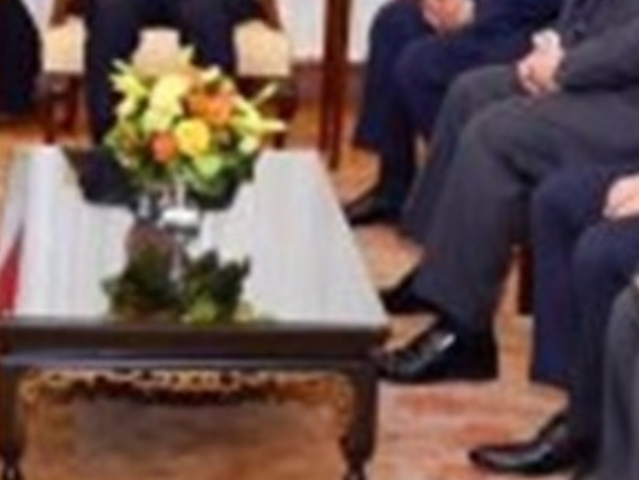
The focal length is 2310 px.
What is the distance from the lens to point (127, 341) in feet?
14.5

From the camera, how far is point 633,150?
5.40 meters

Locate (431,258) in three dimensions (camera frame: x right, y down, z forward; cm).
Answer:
(26, 4, 539)

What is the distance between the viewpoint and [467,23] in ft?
21.5

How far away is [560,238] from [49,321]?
1.22 metres

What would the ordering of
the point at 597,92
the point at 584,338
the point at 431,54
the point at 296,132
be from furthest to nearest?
1. the point at 296,132
2. the point at 431,54
3. the point at 597,92
4. the point at 584,338

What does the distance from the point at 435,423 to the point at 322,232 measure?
19.3 inches

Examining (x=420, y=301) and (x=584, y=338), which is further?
(x=420, y=301)

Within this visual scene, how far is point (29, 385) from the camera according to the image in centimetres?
445

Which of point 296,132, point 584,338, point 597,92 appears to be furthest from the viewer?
point 296,132

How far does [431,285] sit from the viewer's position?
17.7 ft

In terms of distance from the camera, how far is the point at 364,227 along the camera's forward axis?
674 centimetres

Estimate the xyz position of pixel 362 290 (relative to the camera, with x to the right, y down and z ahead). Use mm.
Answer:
(88, 101, 4707)

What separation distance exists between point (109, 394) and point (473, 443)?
32.5 inches

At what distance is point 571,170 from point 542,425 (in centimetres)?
58

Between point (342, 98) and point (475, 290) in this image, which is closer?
point (475, 290)

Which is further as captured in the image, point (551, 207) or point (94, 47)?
point (94, 47)

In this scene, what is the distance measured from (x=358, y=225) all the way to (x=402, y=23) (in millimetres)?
662

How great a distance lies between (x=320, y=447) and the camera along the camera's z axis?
16.1ft

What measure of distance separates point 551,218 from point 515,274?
1258 mm

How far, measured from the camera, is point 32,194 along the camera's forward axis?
5353 mm

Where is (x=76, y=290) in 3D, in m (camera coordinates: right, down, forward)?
(-0.49, 0.10, 4.62)

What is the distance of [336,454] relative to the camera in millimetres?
4876
